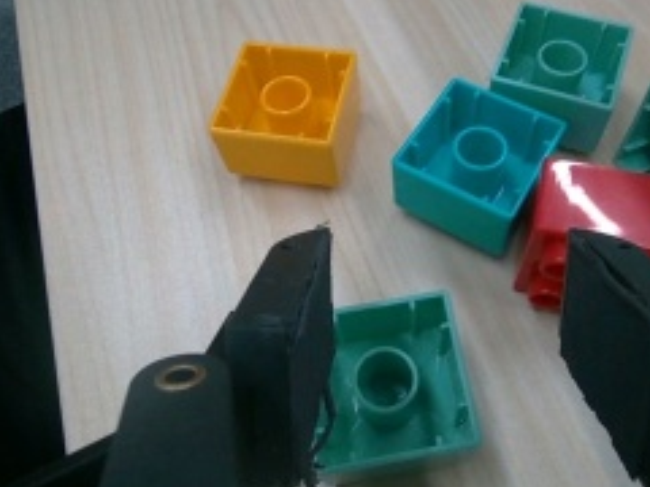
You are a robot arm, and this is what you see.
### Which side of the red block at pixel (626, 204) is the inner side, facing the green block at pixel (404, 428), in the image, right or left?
left

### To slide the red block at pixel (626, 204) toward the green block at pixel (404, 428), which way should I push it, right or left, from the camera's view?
left

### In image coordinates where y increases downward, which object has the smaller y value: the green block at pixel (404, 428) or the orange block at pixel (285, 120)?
the orange block

